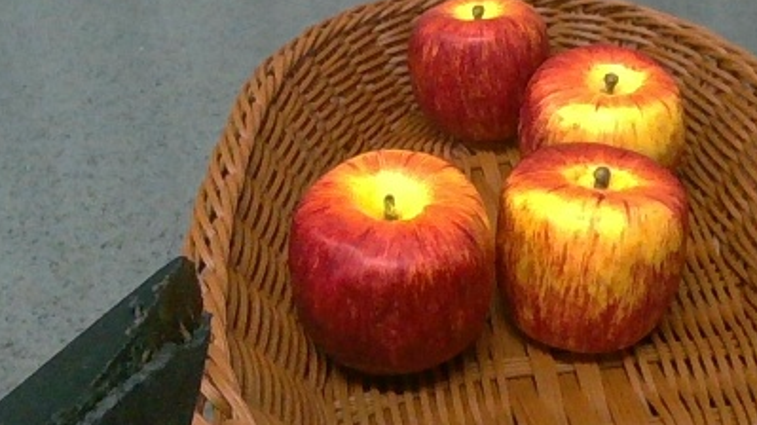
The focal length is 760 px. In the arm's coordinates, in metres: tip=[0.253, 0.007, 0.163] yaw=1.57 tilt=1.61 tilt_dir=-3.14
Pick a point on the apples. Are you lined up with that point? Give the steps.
Apples: pixel (592, 243)
Spot straight below the gripper: below the image
Error right in the image ≈ 0.043 m
Error up in the image ≈ 0.112 m
Image right, in the arm's axes = (cos(yaw), sin(yaw)) = (cos(1.57), sin(1.57)) = (0.001, 1.000)
Image up, in the arm's axes = (-sin(yaw), cos(yaw)) = (-1.000, 0.001)
Move = error right · image right + error up · image up = 0.043 · (0.001, 1.000) + 0.112 · (-1.000, 0.001) = (-0.112, 0.043) m
New position = tip + move = (0.253, 0.007) + (-0.112, 0.043) = (0.141, 0.050) m
Length of the move = √((-0.112)² + 0.043²) = 0.120 m
Lined up (within 0.02 m)? 0.120 ≥ 0.02, so no
